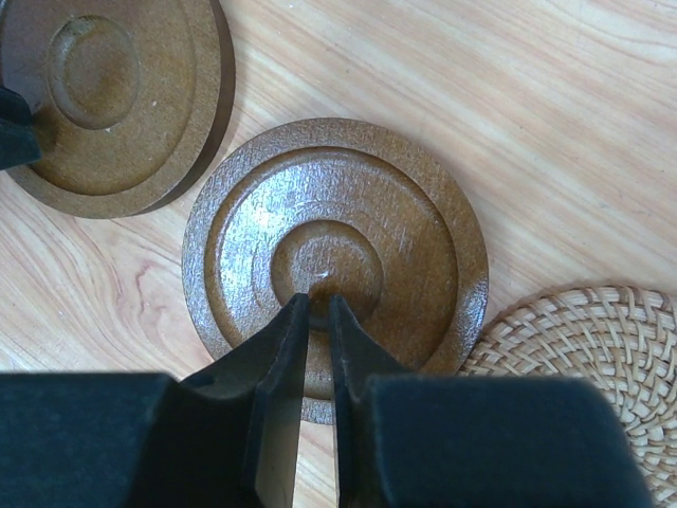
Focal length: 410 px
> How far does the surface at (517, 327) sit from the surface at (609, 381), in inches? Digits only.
1.3
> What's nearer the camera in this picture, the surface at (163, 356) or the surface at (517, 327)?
surface at (517, 327)
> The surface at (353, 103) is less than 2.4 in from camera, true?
Nope.
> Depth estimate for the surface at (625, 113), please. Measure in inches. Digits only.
5.0
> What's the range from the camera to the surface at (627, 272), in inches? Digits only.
5.3
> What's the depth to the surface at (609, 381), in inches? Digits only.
5.3
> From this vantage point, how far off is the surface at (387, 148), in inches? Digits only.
5.2
